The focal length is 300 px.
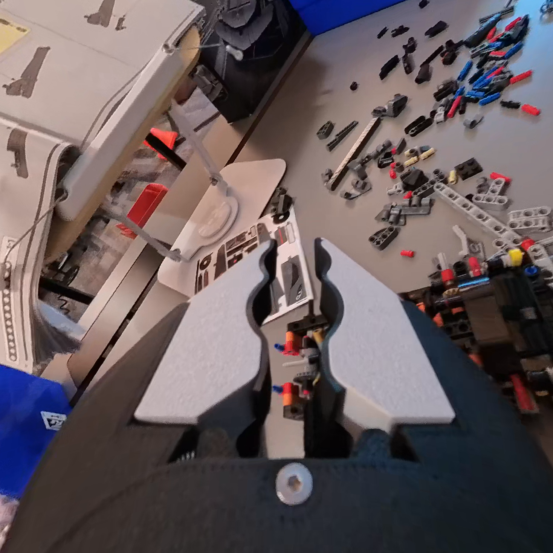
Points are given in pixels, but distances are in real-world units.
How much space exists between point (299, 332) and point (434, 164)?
19.7cm

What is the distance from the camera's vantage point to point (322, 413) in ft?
0.672

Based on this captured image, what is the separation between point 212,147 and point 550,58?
0.516m

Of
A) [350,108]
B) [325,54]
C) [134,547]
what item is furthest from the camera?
[325,54]

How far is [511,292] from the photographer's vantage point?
0.157 m

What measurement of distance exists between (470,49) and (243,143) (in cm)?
35.5

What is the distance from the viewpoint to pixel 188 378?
72mm

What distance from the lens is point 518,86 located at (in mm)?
253

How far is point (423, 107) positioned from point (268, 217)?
8.25 inches

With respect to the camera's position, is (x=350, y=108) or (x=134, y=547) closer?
(x=134, y=547)

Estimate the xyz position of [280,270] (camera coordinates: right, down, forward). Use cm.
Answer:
(0.5, -0.6, 32.7)

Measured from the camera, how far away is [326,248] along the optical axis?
0.122 m

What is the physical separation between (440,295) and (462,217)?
0.075 m

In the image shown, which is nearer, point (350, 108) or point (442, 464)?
point (442, 464)

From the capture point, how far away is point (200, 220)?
488 mm

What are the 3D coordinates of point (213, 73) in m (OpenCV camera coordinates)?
(-0.103, -0.337, 0.510)

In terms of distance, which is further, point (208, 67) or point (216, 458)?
point (208, 67)

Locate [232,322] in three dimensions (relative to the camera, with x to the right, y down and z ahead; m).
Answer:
(-0.012, 0.013, 0.087)

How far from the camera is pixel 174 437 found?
2.40 inches

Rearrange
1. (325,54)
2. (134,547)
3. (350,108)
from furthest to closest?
(325,54), (350,108), (134,547)

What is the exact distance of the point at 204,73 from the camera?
52.2 cm

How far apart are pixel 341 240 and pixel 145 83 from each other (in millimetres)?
248

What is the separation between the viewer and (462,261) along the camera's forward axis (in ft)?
0.650
